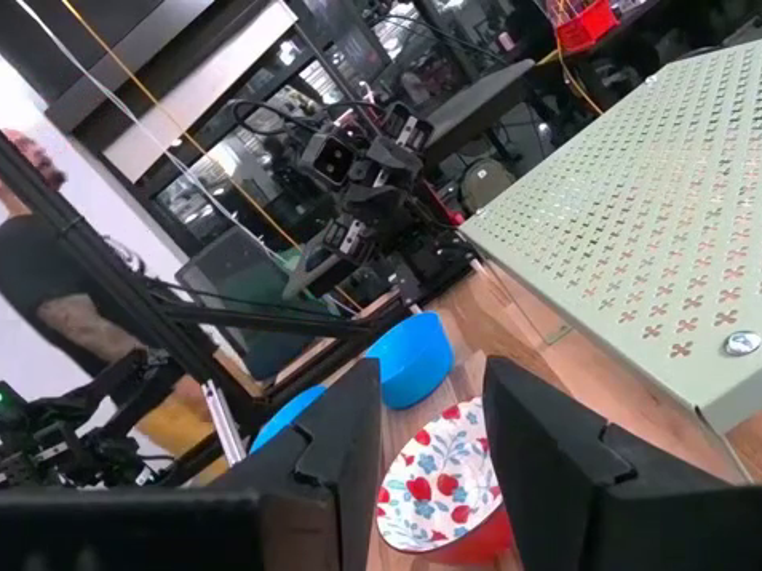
How far does the TCP still need to travel forward to reach the level of the blue bowl at pixel (419, 370)? Answer: 375 millimeters
